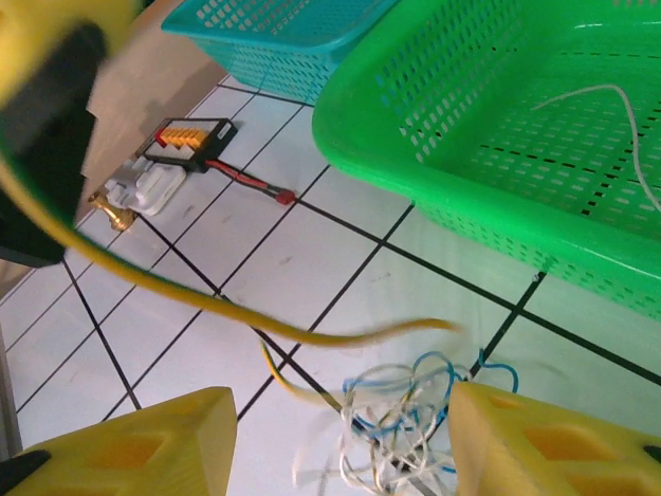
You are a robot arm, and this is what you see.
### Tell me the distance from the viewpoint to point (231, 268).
346 millimeters

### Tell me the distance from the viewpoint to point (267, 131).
445 millimeters

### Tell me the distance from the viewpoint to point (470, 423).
79 millimeters

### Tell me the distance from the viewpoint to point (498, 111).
298 millimeters

